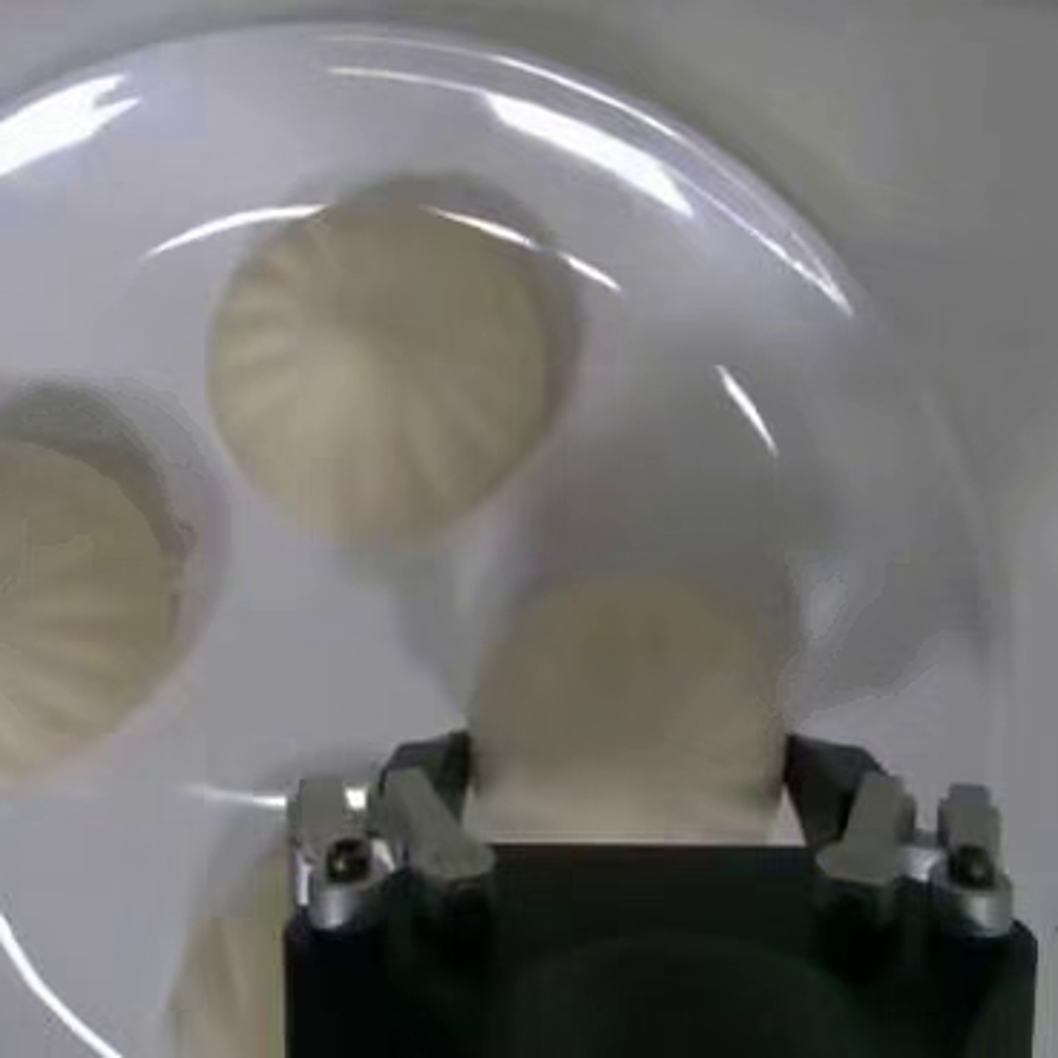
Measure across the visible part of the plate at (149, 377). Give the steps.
Real span: about 18.0 cm
Edge pixels: (12, 105), (349, 772)
Span in the image = sqrt((349 - 12)^2 + (772 - 105)^2) = 747 px
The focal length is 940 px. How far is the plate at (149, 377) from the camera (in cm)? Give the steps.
Depth = focal length * real span / span in the image = 940 * 18.0 / 747 = 22.7 cm
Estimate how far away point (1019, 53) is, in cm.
25.7
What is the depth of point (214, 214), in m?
0.234
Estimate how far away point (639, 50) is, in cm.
25.3
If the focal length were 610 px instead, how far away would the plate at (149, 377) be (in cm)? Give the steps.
Depth = focal length * real span / span in the image = 610 * 18.0 / 747 = 14.7 cm
